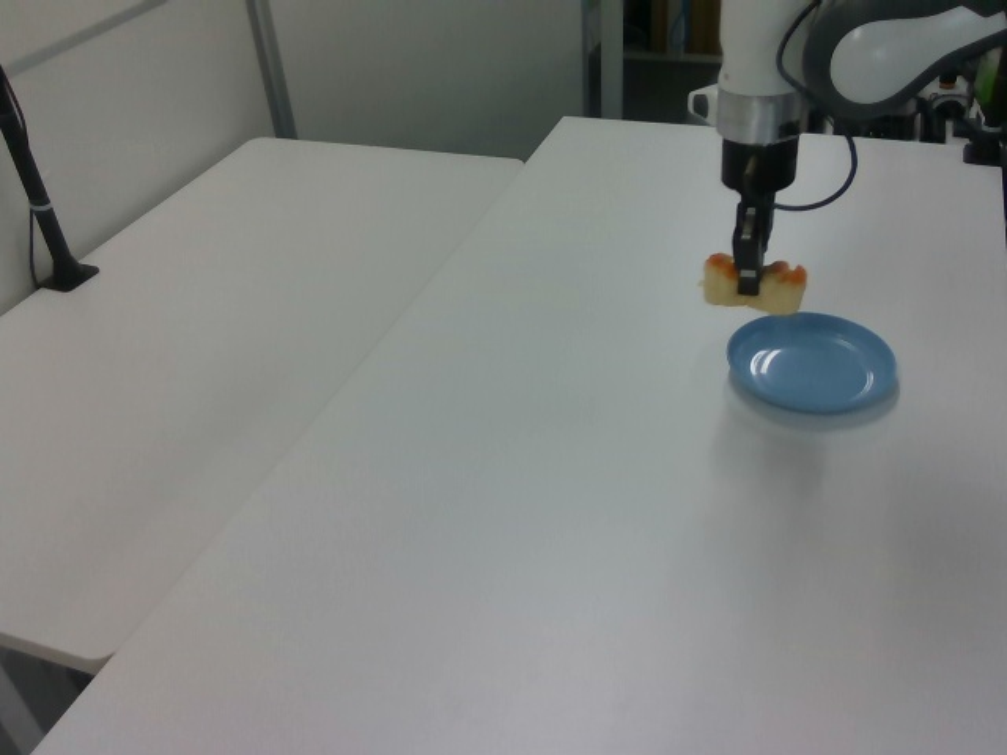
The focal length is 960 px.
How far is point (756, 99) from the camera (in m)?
0.90
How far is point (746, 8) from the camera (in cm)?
85.9
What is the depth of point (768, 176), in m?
0.95
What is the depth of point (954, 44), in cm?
76.3
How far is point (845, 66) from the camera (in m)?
0.78
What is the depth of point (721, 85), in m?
0.93
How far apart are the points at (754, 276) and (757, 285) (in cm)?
1.7
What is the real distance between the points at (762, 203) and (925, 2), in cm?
25.4
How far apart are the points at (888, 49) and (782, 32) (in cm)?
12.1
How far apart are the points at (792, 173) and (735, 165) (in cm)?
5.8
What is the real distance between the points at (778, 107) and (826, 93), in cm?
9.7
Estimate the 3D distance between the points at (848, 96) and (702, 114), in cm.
21.1
